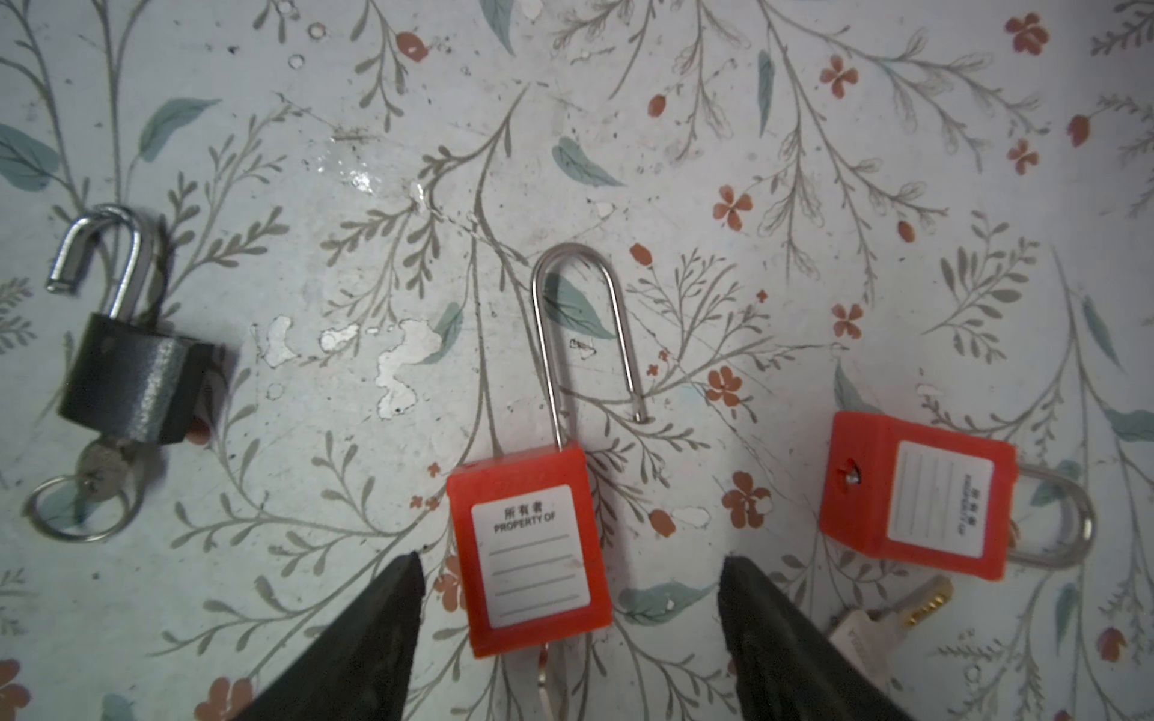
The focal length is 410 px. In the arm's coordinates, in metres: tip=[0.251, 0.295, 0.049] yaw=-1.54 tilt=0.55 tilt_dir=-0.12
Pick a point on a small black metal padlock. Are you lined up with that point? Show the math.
Small black metal padlock: at (134, 386)
Where the gripper would land: (563, 552)
Offset right in the picture ≈ -0.117 m
Offset up in the picture ≈ 0.044 m
Picture right, in the arm's axes = (cos(yaw), sin(yaw)) = (cos(-1.54), sin(-1.54)) = (0.031, -1.000)
Picture up, in the arm's axes = (-sin(yaw), cos(yaw)) = (1.000, 0.031)
Move = offset right × picture right + offset up × picture up = -0.117 × (0.031, -1.000) + 0.044 × (1.000, 0.031) = (0.040, 0.118) m
New position = tip + move = (0.251, 0.295) + (0.040, 0.118) = (0.291, 0.413) m
Length of the move = √(0.040² + 0.118²) = 0.125 m
Lined up (within 0.02 m)? 0.125 ≥ 0.02, so no
